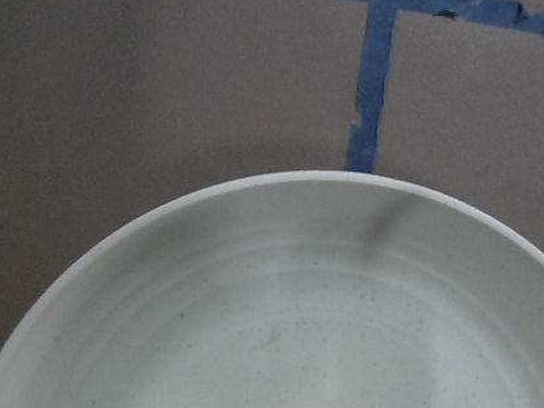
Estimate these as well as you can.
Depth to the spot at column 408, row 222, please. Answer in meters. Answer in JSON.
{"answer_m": 0.179}
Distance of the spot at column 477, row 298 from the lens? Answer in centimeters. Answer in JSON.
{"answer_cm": 18.5}
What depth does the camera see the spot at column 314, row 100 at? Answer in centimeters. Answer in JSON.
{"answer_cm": 20.2}
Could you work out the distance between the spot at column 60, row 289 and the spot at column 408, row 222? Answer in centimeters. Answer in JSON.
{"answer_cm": 10.2}
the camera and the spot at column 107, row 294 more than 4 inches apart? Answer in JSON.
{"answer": true}
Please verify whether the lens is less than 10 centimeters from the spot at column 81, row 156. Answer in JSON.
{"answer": false}
